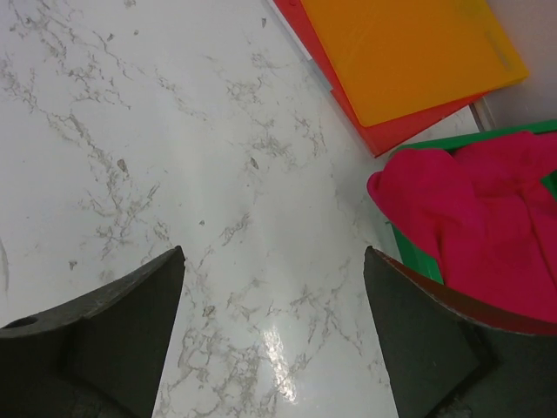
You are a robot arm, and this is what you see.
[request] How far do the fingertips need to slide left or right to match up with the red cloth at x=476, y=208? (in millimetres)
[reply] 172mm to the right.
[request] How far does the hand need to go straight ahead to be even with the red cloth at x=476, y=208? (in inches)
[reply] 4in.
